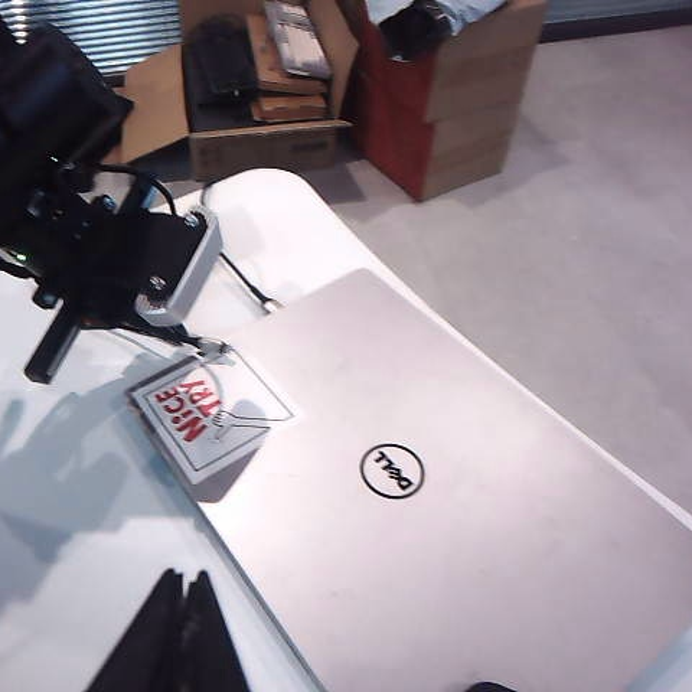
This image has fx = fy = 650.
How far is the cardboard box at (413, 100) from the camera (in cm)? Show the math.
True span ≈ 44.7 cm
Opposite edges: (349, 100), (519, 100)
Span in the image = 519 - 349 = 170 px
Depth = focal length · true span / span in the image = 650 · 44.7 / 170 = 170.9 cm
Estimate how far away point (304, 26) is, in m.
1.95
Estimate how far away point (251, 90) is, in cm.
178.8
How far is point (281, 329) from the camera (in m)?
0.50
